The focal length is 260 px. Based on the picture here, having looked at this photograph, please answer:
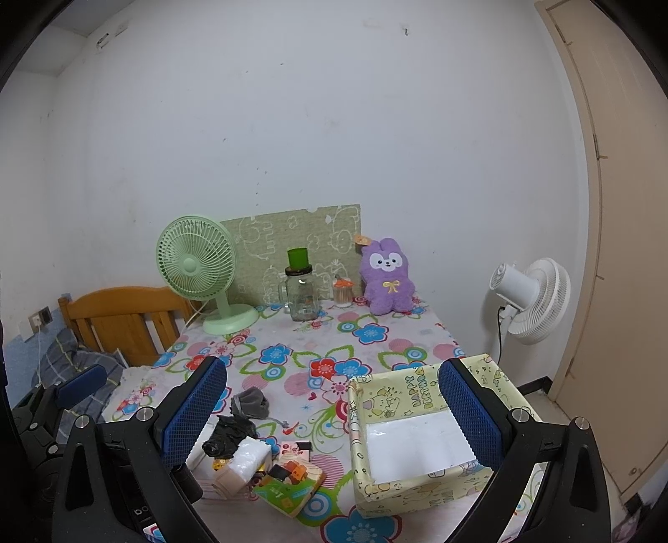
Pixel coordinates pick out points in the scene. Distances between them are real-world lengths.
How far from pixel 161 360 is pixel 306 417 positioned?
1.403 ft

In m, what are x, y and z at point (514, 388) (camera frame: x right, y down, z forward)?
(0.214, 0.120, 0.229)

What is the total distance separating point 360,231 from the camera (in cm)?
75.9

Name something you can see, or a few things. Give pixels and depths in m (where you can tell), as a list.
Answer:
- glass jar (303, 298)
- green fan (196, 267): 0.544 m
- yellow cartoon-print box (418, 493): 0.170 m
- purple plush rabbit (388, 277): 0.673 m

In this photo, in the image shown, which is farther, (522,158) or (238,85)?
(522,158)

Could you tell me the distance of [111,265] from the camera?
0.76 m

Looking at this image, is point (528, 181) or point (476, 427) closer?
point (476, 427)

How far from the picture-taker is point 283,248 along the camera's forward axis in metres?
0.77

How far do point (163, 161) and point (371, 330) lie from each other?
0.85 metres

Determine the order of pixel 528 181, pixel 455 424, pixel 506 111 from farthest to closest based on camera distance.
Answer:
pixel 528 181 > pixel 506 111 > pixel 455 424

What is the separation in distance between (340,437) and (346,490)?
90 millimetres

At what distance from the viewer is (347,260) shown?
0.79 m

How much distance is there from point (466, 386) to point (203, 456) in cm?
37.7

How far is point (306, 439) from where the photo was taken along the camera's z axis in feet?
1.06

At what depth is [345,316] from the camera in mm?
690

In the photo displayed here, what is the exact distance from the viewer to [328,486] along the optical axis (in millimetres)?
245

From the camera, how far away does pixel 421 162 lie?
0.69 metres

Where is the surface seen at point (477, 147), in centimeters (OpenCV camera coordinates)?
(48.1, -46.0, 66.0)
